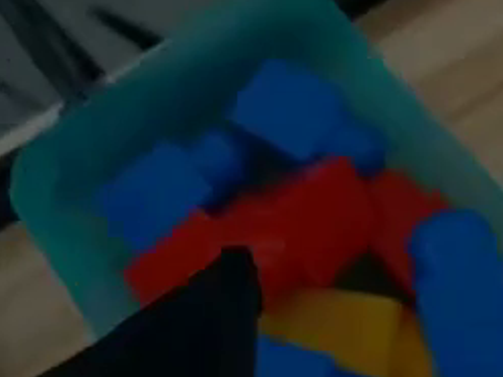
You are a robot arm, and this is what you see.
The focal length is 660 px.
I'm wondering whether the small blue block near 286,110 is less wide than 80 millimetres. Answer in JSON.

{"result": true}

From where this photo was taken, how far away is the small blue block near 286,110? In millimetres, please. Answer in JSON.

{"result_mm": 251}

